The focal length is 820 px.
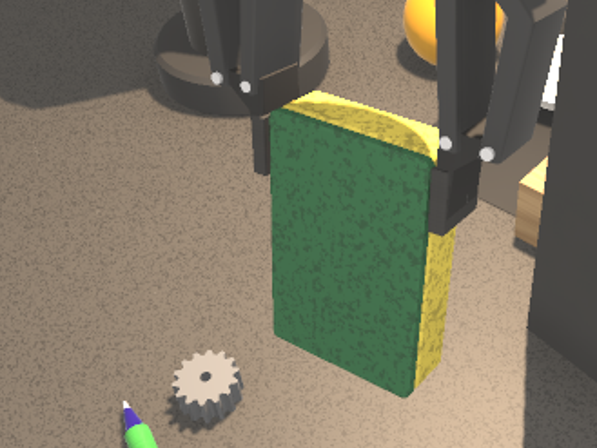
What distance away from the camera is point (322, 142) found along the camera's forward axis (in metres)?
0.30

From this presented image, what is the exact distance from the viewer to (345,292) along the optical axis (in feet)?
1.07

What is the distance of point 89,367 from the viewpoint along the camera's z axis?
0.49 metres

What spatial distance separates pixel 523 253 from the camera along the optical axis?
51.3cm

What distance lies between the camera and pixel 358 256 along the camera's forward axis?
1.026 feet

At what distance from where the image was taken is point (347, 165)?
0.30 meters

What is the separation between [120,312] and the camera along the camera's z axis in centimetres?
51.7
